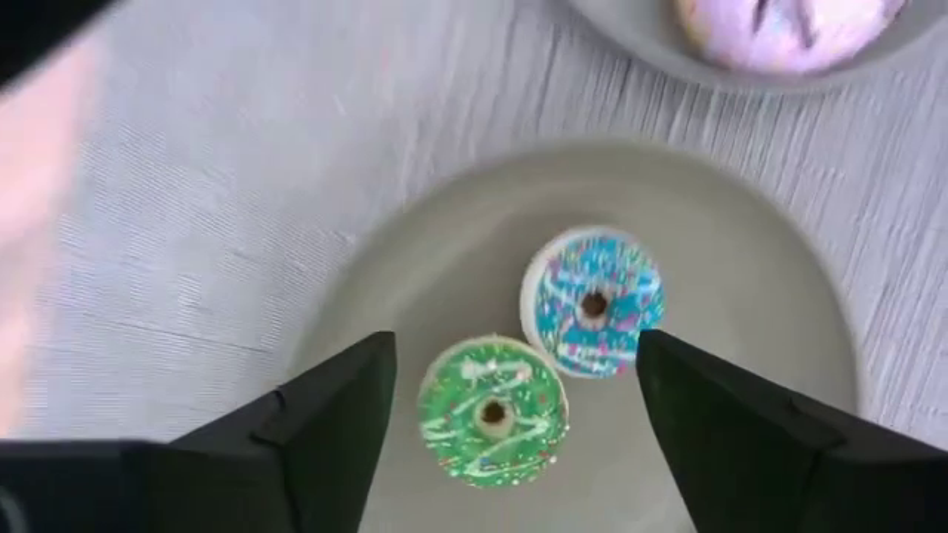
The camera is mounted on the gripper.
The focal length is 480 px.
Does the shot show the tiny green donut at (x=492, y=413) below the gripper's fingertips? Yes.
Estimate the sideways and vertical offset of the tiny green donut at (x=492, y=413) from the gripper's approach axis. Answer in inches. It's 0.2 inches to the left and 1.7 inches down.
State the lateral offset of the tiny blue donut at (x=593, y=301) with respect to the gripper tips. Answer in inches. It's 1.1 inches to the right.
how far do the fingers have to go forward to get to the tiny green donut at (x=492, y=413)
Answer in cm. 3.7 centimetres ahead.
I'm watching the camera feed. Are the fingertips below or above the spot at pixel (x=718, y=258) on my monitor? In the frame, the fingertips are below the spot at pixel (x=718, y=258).
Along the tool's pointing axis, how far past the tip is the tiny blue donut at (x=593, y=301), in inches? Approximately 2.0 inches.
